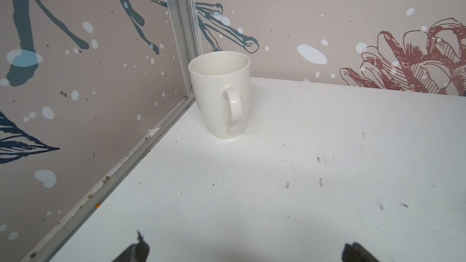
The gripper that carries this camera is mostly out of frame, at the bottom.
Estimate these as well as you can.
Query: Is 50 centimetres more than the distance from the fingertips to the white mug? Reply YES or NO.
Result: YES
